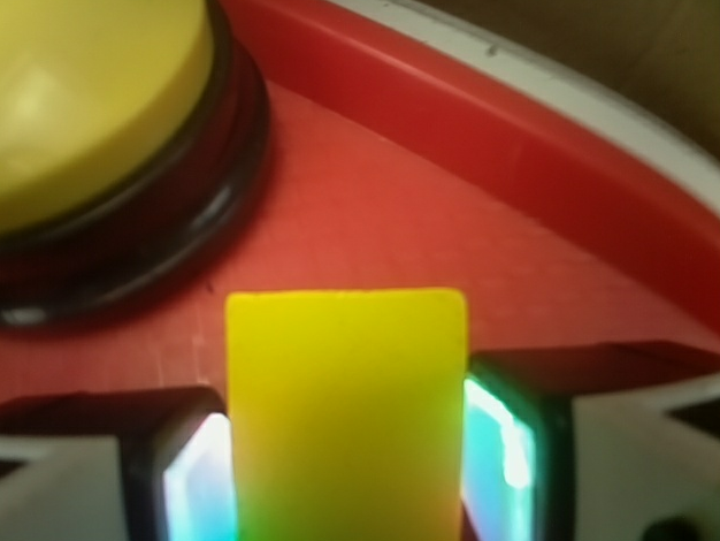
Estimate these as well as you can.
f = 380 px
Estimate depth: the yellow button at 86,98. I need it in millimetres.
53 mm
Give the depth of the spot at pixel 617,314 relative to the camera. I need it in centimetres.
8.7 cm
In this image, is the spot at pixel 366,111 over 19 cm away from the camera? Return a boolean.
false
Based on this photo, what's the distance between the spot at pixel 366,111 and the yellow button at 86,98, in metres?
0.063 m
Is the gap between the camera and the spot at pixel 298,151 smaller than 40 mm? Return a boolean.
false
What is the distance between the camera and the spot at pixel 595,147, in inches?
3.2 in
